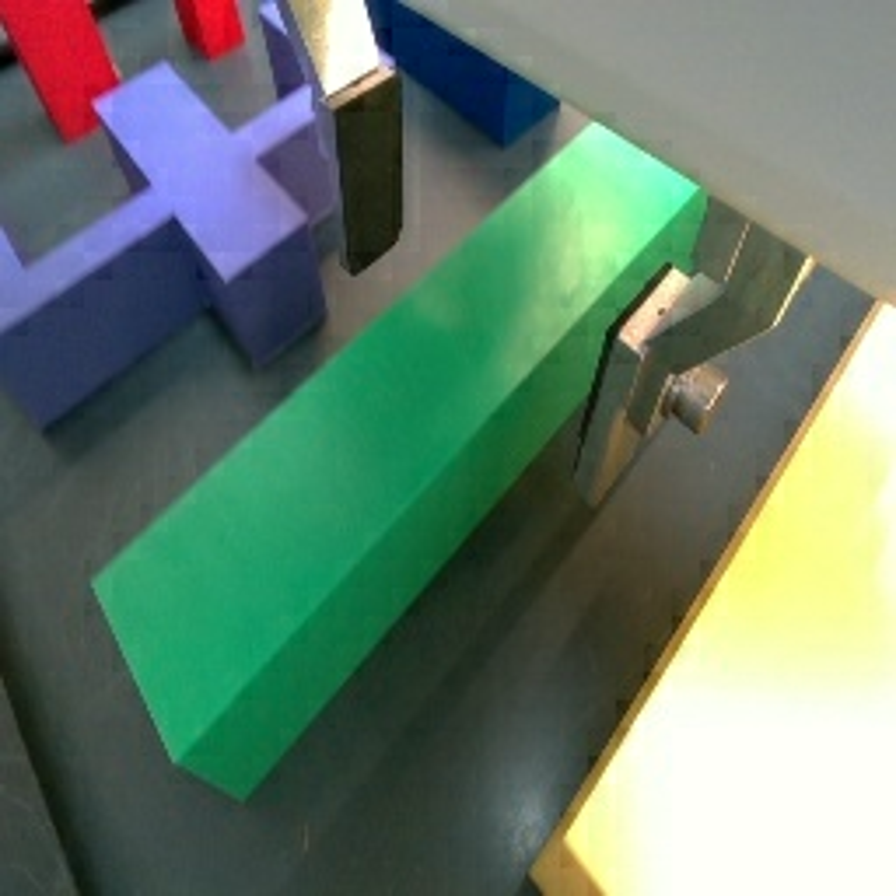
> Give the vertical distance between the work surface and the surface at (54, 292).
roughly 0.030 m
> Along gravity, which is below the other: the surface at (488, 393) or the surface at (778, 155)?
the surface at (488, 393)
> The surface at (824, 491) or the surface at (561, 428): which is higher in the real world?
the surface at (824, 491)
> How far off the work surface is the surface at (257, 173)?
roughly 0.030 m
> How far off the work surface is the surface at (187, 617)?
roughly 0.036 m
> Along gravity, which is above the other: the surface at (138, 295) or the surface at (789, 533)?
the surface at (789, 533)
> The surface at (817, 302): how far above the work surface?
roughly 0.000 m
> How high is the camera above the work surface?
roughly 0.139 m
